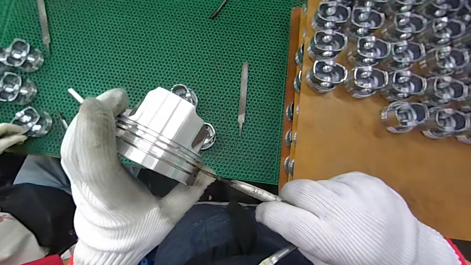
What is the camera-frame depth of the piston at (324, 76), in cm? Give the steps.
Edges: (306, 76), (347, 76)
Physical size across the view ≈ 10.5 cm
Apparent size = 347 - 306 = 41 px
Focal length ≈ 200 px
Distance = focal length * physical size / apparent size = 200 * 10.5 / 41 = 51.2 cm
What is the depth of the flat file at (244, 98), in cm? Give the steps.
Edges: (246, 62), (239, 135)
Physical size across the view ≈ 23.4 cm
Apparent size = sqrt((246 - 239)^2 + (135 - 62)^2) = 73 px
Distance = focal length * physical size / apparent size = 200 * 23.4 / 73 = 64.1 cm
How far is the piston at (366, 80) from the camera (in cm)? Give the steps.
Edges: (344, 82), (387, 82)
Physical size across the view ≈ 11.3 cm
Apparent size = 387 - 344 = 43 px
Distance = focal length * physical size / apparent size = 200 * 11.3 / 43 = 52.6 cm
